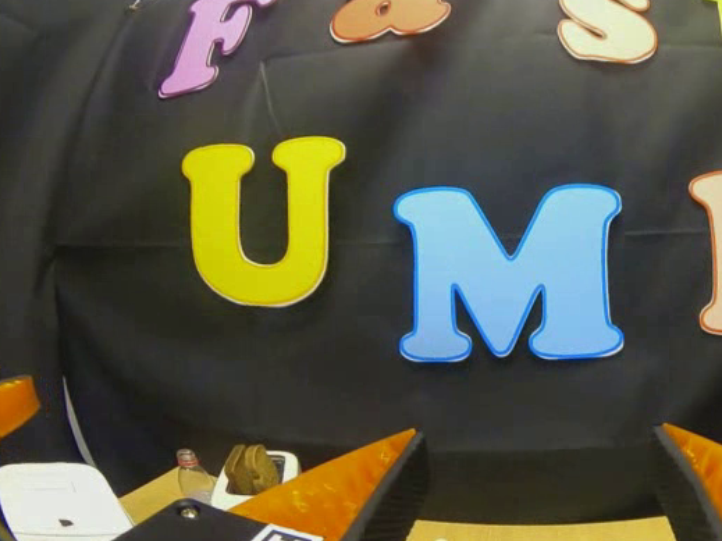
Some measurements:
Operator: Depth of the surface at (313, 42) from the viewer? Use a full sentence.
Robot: The camera is separated from the surface at (313, 42) by 770 mm.
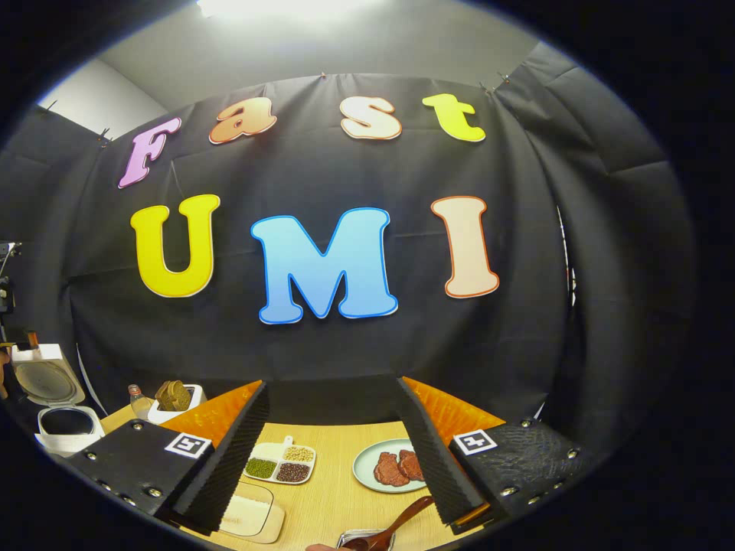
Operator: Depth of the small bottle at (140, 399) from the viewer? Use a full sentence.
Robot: The camera is separated from the small bottle at (140, 399) by 305 mm.
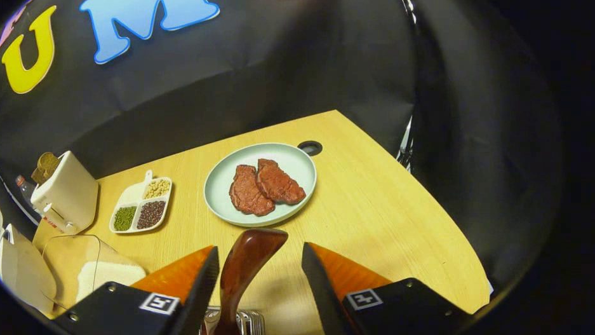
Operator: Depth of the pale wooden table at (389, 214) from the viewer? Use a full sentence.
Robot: The camera is separated from the pale wooden table at (389, 214) by 290 mm.
